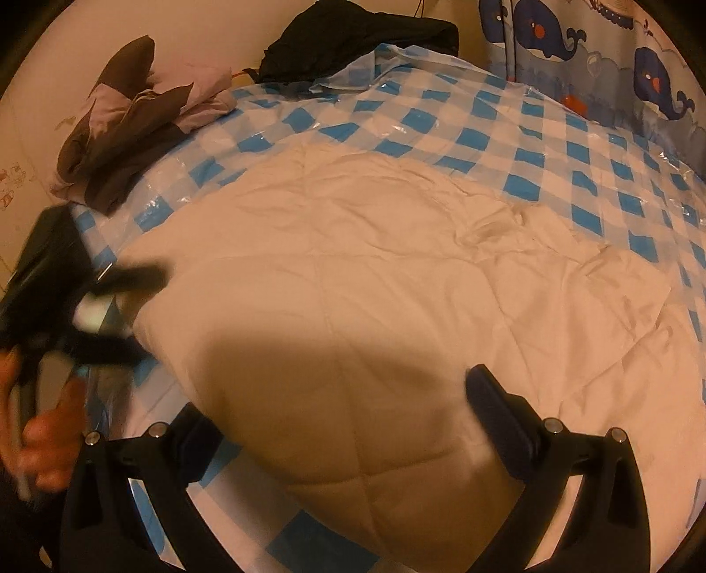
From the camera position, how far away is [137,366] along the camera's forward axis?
0.181 meters

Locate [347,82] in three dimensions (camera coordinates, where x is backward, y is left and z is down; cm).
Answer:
(-56.0, 1.9, -56.4)

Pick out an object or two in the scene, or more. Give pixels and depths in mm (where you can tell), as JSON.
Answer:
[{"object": "blue-and-white checked cover", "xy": [485, 128], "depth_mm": 404}, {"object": "cream quilted garment", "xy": [375, 282]}, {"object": "black garment", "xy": [362, 39]}, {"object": "whale-print curtain", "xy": [618, 61]}]

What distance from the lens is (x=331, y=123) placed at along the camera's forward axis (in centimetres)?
45.2

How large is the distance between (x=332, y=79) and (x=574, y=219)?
0.660 meters

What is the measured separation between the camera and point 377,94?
47.9 centimetres

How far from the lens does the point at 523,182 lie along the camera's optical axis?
32.4 cm

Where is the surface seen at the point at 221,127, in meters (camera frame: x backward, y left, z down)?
(-0.381, 0.240, -0.303)

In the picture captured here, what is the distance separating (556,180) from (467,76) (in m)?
0.402

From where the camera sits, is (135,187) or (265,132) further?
(265,132)

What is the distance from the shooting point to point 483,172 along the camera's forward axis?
1.125ft

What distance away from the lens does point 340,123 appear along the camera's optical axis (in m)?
0.446

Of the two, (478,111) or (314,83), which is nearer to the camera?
(478,111)

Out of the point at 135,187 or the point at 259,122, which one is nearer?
the point at 135,187

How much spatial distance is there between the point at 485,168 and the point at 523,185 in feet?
0.215

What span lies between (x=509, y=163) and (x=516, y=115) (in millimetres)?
206

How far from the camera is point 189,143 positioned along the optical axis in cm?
35.0

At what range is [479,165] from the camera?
1.166 feet
